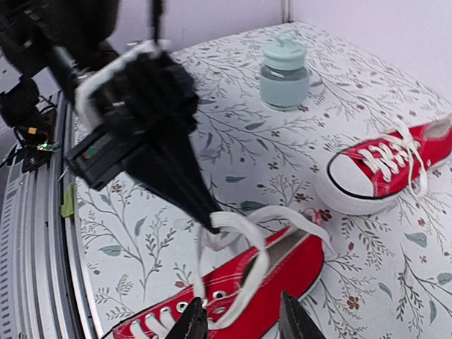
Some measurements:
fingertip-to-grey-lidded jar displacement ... 3 inches right / 3 inches up / 12 inches forward.
